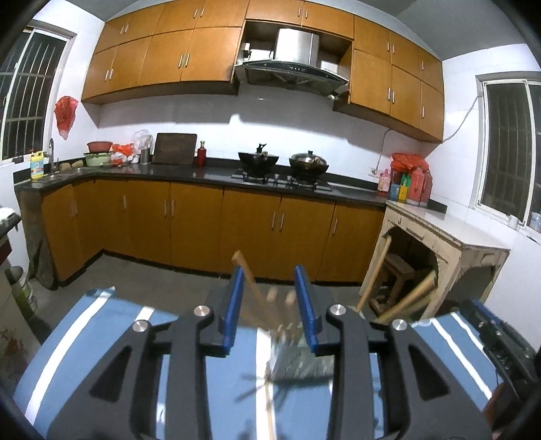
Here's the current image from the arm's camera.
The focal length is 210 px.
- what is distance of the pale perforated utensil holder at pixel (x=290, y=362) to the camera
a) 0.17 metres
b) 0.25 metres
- b
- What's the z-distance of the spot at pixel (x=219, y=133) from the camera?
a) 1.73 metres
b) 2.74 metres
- a
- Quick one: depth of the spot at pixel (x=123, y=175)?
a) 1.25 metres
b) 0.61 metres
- a
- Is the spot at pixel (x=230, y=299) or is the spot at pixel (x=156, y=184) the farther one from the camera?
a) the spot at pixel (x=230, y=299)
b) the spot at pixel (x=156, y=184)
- b
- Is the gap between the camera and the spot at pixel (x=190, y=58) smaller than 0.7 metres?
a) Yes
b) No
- b
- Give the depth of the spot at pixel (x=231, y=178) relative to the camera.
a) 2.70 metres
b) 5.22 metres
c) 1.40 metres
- c
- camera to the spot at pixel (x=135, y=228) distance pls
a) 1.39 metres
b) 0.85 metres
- a
